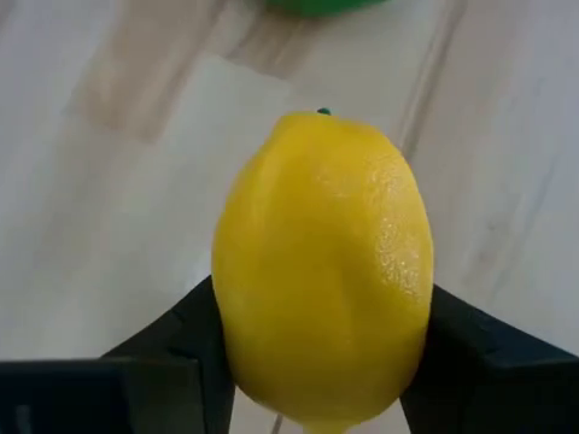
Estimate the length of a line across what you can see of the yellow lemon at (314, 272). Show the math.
Real span ≈ 4.3 cm
Edge pixels: (212, 261), (432, 286)
Span in the image = √((432 - 212)² + (286 - 261)²) = 221 px
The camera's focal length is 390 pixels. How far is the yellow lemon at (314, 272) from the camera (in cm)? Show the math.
Distance from the camera = focal length · real span / span in the image = 390 · 4.3 / 221 = 7.6 cm
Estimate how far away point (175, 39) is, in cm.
17.9
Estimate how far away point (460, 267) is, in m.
0.160
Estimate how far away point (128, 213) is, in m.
0.163
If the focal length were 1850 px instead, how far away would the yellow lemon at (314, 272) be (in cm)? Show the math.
Distance from the camera = focal length · real span / span in the image = 1850 · 4.3 / 221 = 36.0 cm
